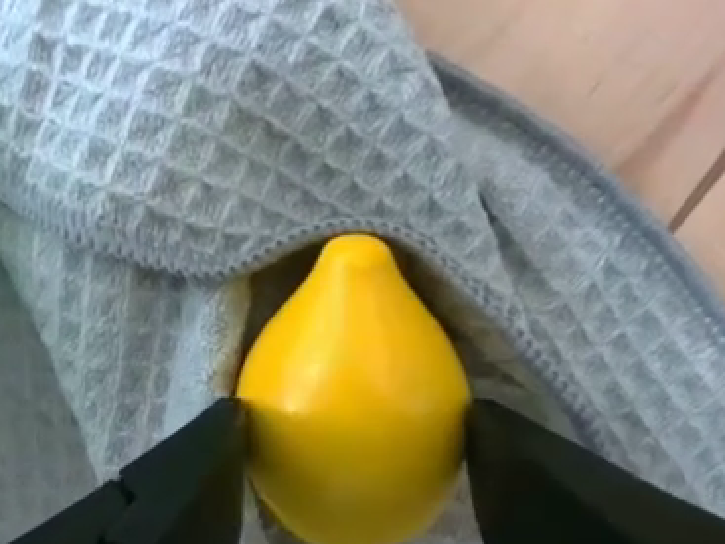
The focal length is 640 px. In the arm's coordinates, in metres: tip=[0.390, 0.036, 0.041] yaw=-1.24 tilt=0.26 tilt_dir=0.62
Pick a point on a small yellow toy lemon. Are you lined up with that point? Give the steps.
Small yellow toy lemon: at (352, 390)
Going straight down, the gripper lands at: (357, 425)
Error right in the image ≈ 0.000 m
Error up in the image ≈ 0.009 m
Image right, in the arm's axes = (cos(yaw), sin(yaw)) = (cos(-1.24), sin(-1.24)) = (0.325, -0.946)
Image up, in the arm's axes = (-sin(yaw), cos(yaw)) = (0.946, 0.325)
Move = error right × image right + error up × image up = 0.000 × (0.325, -0.946) + 0.009 × (0.946, 0.325) = (0.009, 0.003) m
Goal = tip + move = (0.390, 0.036) + (0.009, 0.003) = (0.399, 0.039) m
Length of the move = √(0.009² + 0.003²) = 0.009 m
Lined up (within 0.02 m)? 0.009 < 0.02, so yes
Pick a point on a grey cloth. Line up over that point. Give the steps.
Grey cloth: at (194, 113)
Going straight down, the gripper lands at: (357, 425)
Error right in the image ≈ -0.026 m
Error up in the image ≈ 0.051 m
Image right, in the arm's axes = (cos(yaw), sin(yaw)) = (cos(-1.24), sin(-1.24)) = (0.325, -0.946)
Image up, in the arm's axes = (-sin(yaw), cos(yaw)) = (0.946, 0.325)
Move = error right × image right + error up × image up = -0.026 × (0.325, -0.946) + 0.051 × (0.946, 0.325) = (0.040, 0.041) m
Goal = tip + move = (0.390, 0.036) + (0.040, 0.041) = (0.430, 0.077) m
Length of the move = √(0.040² + 0.041²) = 0.057 m
Lined up already (within 0.02 m)? 0.057 ≥ 0.02, so no
